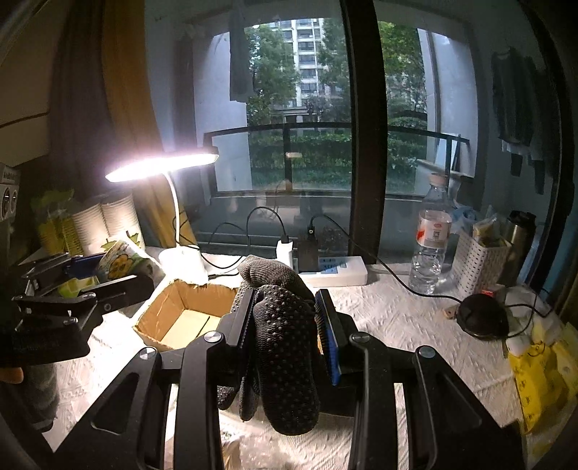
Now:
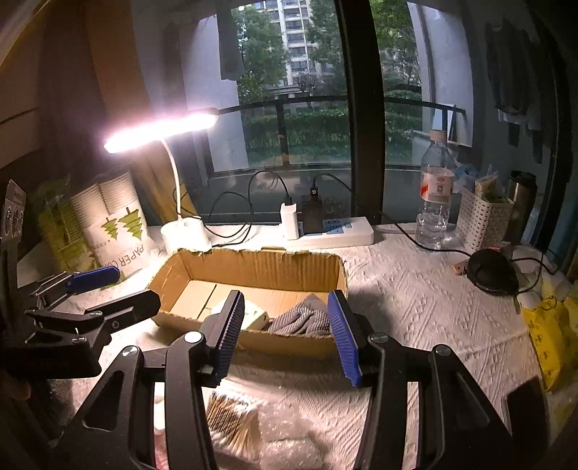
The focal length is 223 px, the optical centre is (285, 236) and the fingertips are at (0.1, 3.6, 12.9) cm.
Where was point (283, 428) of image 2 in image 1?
[261, 459]
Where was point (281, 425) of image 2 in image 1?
[260, 456]
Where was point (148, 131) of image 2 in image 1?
[151, 152]
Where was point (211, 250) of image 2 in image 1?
[206, 284]
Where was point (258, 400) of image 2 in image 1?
[241, 431]
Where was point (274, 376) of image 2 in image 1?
[258, 410]
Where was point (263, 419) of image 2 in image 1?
[244, 450]
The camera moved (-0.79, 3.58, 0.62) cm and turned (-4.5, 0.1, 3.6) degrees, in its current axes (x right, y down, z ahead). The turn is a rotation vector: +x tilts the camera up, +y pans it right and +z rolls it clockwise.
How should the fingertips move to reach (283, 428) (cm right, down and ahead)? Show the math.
Match in image 1: (261, 459)
Lens distortion: too large to triangulate
Depth by eye ≈ 15.2 cm
Right of the camera ≈ -0.2 cm
Down from the camera ≈ 18.1 cm
Offset = (right, down, depth) - fingertips = (-0.2, 18.1, 15.2) - (0.1, 3.6, 12.9) = (-0.3, 14.5, 2.3) cm
If I closed now, would that point be between the fingertips? no
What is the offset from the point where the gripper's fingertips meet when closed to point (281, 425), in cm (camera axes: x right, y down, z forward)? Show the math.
Match in image 1: (260, 456)
Lens distortion: too large to triangulate
Depth by eye ≈ 15.5 cm
Right of the camera ≈ -0.4 cm
Down from the camera ≈ 17.9 cm
Offset = (right, down, depth) - fingertips = (-0.4, 17.9, 15.5) - (0.1, 3.6, 12.9) = (-0.5, 14.3, 2.6) cm
If I closed now, would that point be between the fingertips? no
